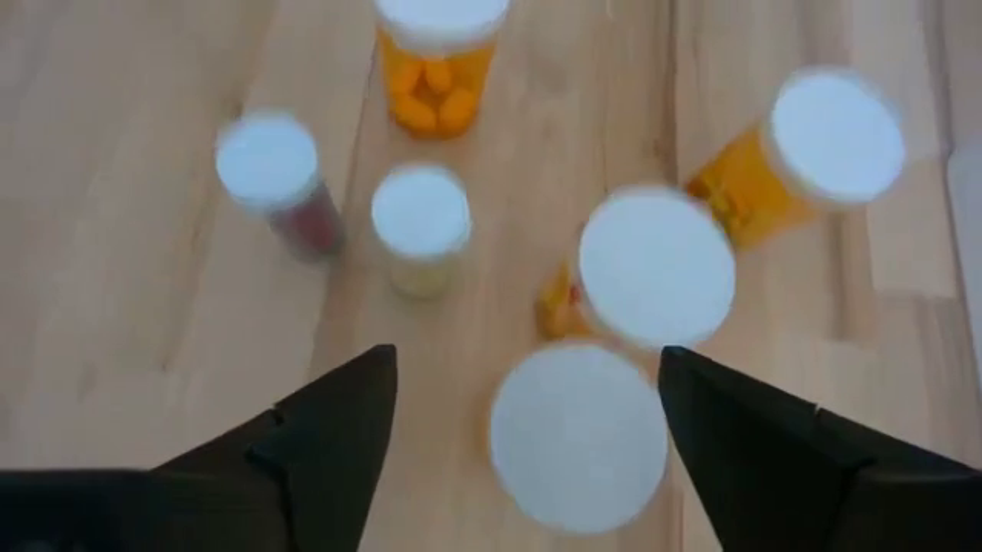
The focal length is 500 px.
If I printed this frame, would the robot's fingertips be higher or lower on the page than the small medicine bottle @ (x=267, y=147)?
The robot's fingertips are lower in the frame.
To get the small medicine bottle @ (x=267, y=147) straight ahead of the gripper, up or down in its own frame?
In the gripper's frame, the vertical direction toward the small medicine bottle @ (x=267, y=147) is up.
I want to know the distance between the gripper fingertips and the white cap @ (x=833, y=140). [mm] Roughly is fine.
The separation between the fingertips and the white cap @ (x=833, y=140) measures 125 mm.
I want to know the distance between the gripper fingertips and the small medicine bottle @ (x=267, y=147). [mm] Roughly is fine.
The separation between the fingertips and the small medicine bottle @ (x=267, y=147) measures 93 mm.
